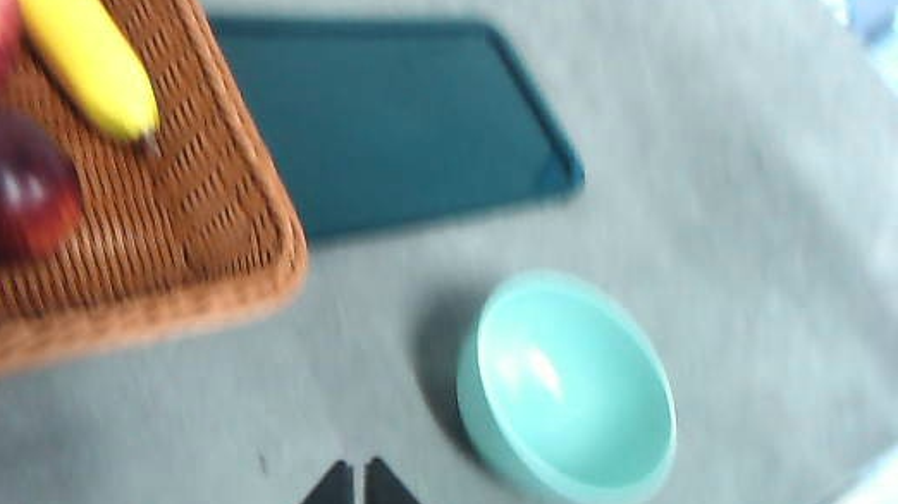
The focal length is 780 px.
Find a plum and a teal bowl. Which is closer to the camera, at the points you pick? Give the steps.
Plum: at (0, 186), depth ≈ 29.4 cm
Teal bowl: at (566, 387), depth ≈ 46.5 cm
Comparison: 29.4 < 46.5
Closer to the camera: plum
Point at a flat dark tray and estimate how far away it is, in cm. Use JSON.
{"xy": [391, 114], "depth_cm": 50.4}
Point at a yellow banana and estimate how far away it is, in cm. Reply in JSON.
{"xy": [57, 7], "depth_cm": 36.4}
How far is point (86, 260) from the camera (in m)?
0.358
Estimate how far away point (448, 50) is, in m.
0.562
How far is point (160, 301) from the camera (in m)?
0.303
